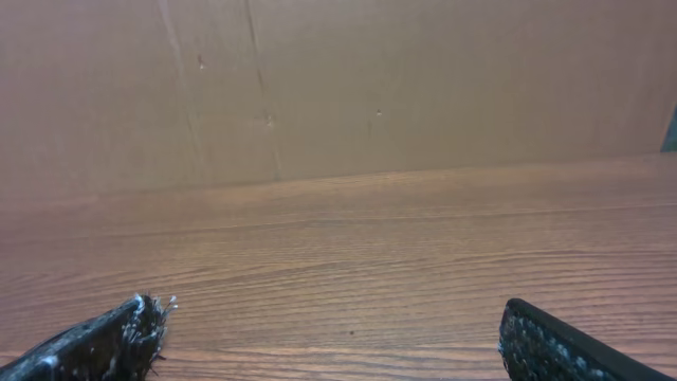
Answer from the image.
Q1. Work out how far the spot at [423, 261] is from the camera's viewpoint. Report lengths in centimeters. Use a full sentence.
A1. The distance from the camera to the spot at [423, 261] is 39.3 cm.

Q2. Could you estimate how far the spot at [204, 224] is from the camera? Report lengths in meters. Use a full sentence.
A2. The distance between the lens and the spot at [204, 224] is 0.533 m.

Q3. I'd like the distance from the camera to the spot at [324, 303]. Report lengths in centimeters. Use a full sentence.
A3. From the viewpoint of this photo, the spot at [324, 303] is 35.2 cm away.

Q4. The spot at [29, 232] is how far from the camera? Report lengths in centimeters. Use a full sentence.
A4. Along the camera's viewing axis, the spot at [29, 232] is 58.3 cm out.

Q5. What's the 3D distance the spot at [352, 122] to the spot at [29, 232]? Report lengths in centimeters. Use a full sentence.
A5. From the spot at [352, 122] to the spot at [29, 232] it is 58.8 cm.

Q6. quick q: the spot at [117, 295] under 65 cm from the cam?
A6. Yes

